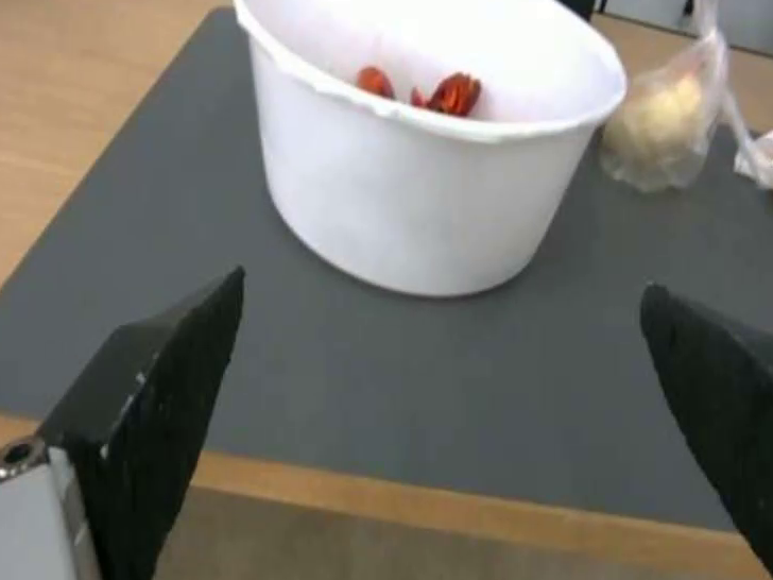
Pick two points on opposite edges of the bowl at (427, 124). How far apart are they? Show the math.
Real size ≈ 17.4 cm
Endpoints: (249, 45), (567, 186)
Apparent size = √((567 - 249)² + (186 - 45)²) = 348 px
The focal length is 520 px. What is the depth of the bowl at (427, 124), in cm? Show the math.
Distance = focal length · real size / apparent size = 520 · 17.4 / 348 = 26.0 cm
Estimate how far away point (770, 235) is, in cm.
40.9
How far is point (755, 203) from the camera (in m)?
0.439
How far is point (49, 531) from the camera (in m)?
0.066
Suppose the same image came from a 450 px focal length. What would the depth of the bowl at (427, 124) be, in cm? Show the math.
Distance = focal length · real size / apparent size = 450 · 17.4 / 348 = 22.5 cm
